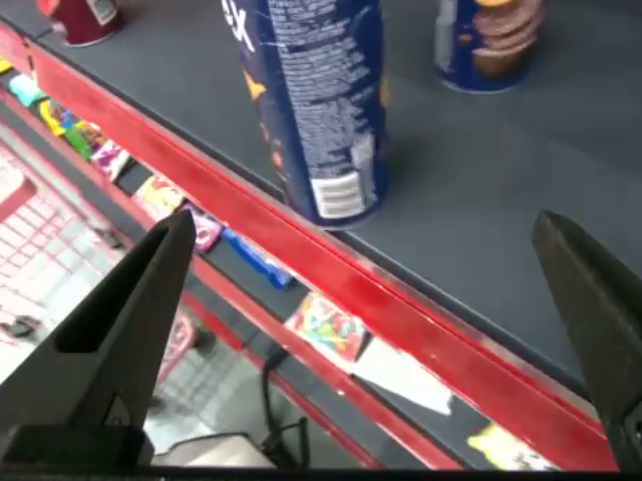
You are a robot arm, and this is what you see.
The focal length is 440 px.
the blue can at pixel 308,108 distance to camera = 0.187 meters
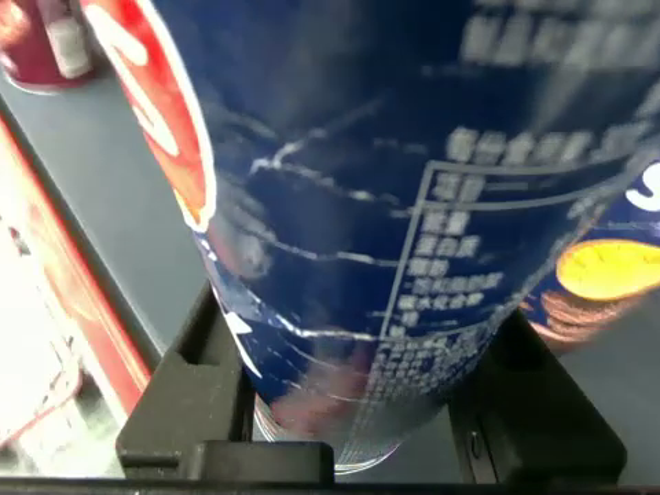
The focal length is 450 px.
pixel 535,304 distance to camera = 0.213 meters
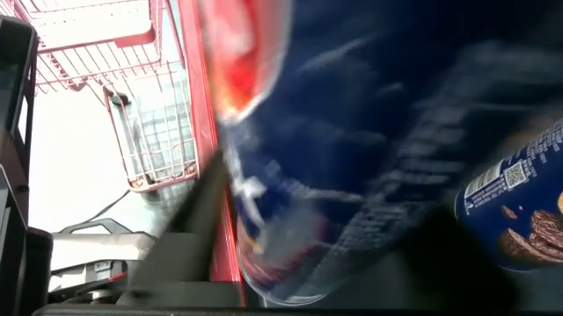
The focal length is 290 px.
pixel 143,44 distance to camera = 0.603 meters
